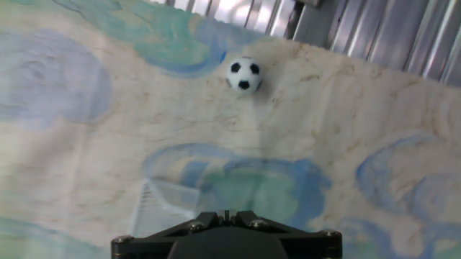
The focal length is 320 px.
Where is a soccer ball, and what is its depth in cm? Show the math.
Pixel: (243, 76)
Opposite edges: (244, 57), (244, 93)
Size in the image = 93 - 57 = 36 px
Physical size: about 3.3 cm
Distance = focal length * physical size / size in the image = 320 * 3.3 / 36 = 29.3 cm
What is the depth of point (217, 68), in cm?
31.9
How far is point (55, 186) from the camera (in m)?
0.328
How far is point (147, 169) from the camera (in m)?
0.328
